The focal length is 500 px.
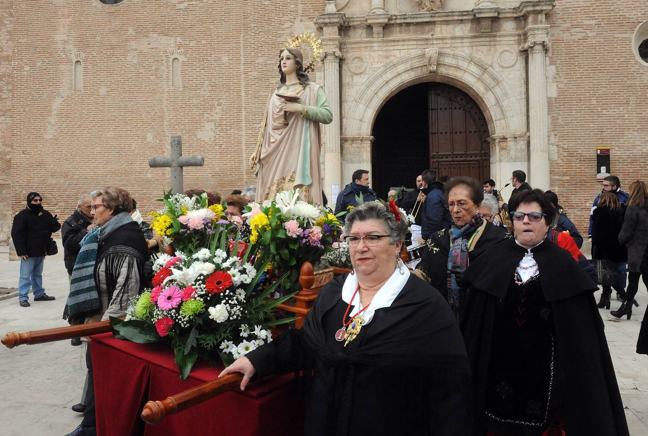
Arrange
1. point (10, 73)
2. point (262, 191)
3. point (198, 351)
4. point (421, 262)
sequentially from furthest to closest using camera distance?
point (10, 73), point (262, 191), point (421, 262), point (198, 351)

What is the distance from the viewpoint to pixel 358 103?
41.6 feet

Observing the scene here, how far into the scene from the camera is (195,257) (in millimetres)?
2760

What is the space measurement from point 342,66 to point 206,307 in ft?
36.3

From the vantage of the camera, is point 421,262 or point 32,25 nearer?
point 421,262

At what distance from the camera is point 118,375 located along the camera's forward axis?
2.71 meters

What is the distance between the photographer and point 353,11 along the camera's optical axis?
12812mm

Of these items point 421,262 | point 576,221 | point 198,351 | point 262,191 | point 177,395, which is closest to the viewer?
point 177,395

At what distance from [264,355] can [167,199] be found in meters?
2.15

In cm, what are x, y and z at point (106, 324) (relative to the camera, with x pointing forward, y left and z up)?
(289, 127, -62)

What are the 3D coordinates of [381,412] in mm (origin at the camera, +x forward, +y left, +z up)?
(1954, -226, -764)

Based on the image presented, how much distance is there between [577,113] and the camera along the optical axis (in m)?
12.4

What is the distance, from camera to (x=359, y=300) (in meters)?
2.21

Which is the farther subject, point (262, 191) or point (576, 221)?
point (576, 221)

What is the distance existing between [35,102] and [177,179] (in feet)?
36.3

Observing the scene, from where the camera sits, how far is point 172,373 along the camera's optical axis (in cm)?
249

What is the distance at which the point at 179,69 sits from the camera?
13.9 meters

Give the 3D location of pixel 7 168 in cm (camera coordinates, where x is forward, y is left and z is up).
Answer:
(1644, 1050, 164)

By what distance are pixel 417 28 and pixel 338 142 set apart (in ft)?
11.3

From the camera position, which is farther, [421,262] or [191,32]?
[191,32]

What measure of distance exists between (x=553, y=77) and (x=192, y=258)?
39.9ft

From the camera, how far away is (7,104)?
1625cm

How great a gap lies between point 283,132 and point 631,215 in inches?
206
